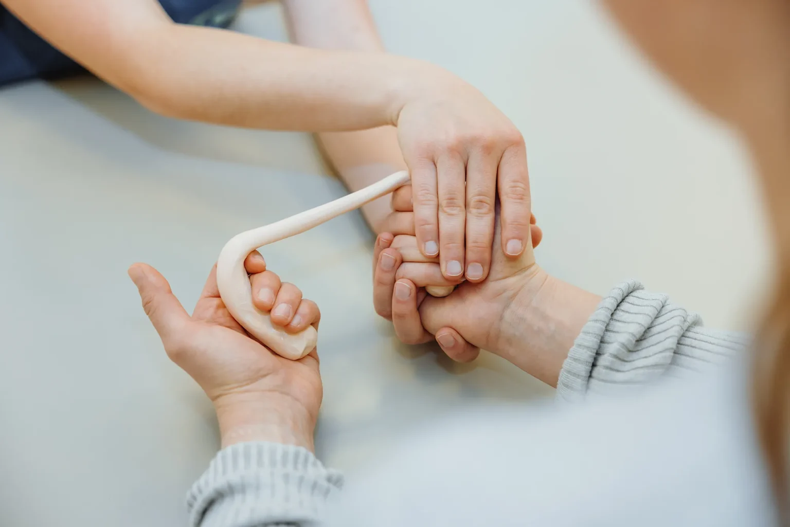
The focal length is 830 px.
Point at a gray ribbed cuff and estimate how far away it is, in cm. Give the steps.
Pixel: (589, 344)
Edges: (561, 400), (630, 279)
Apparent size = √((630 - 561)² + (400 - 279)²) = 139 px
True size ≈ 8.0 cm
Depth = focal length · true size / apparent size = 830 · 8.0 / 139 = 47.8 cm
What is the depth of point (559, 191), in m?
0.63
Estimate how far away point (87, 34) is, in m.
0.55
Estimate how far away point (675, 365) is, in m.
0.46
